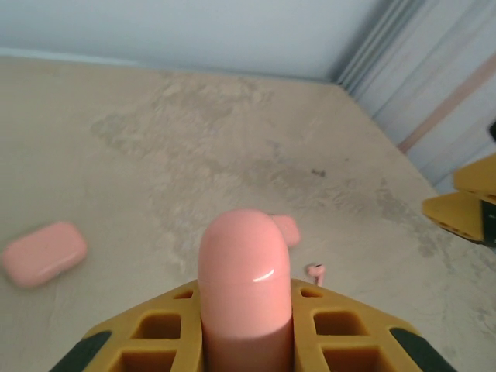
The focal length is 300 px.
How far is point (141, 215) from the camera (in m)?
0.340
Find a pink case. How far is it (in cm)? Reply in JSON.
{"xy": [47, 252], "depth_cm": 25.9}
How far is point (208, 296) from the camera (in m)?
0.063
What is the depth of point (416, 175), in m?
0.679
